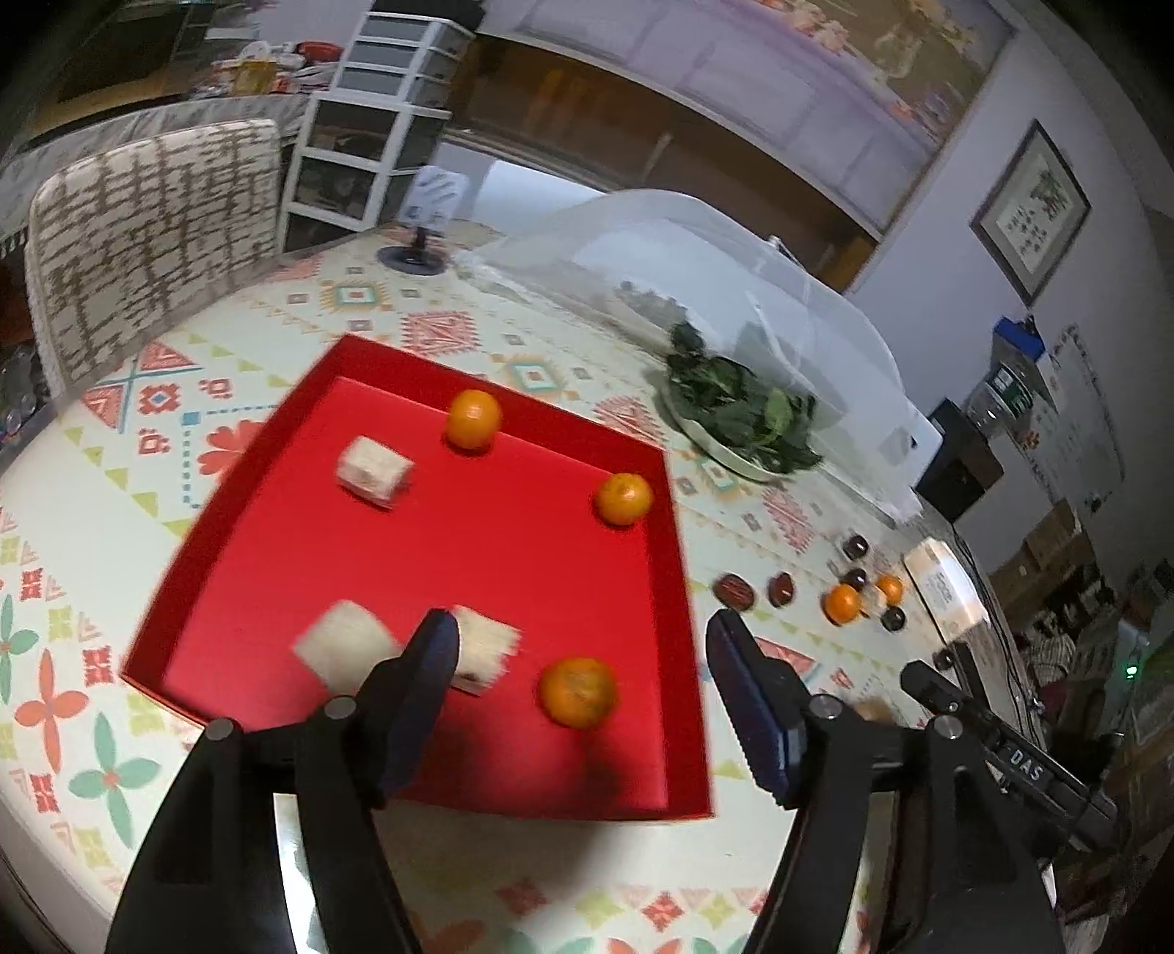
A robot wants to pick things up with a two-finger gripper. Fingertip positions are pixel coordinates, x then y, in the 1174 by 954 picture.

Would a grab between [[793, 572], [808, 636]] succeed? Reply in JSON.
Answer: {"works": false, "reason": "misses"}

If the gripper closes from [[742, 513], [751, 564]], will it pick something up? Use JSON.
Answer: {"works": false, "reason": "misses"}

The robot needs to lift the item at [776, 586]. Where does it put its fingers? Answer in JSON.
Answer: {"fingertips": [[770, 561], [784, 627]]}

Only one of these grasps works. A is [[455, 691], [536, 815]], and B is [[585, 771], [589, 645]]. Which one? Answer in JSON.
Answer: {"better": "B", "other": "misses"}

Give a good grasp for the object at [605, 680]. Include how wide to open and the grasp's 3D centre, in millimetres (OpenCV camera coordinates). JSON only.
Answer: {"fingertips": [[536, 649], [604, 747]], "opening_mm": 56, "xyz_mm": [-7, 92, 191]}

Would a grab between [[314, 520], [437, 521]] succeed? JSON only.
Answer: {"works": false, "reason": "slips"}

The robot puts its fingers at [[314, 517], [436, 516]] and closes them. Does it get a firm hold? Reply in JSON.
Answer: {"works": false, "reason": "slips"}

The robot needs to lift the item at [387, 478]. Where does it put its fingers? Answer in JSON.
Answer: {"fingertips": [[320, 472], [429, 491]]}

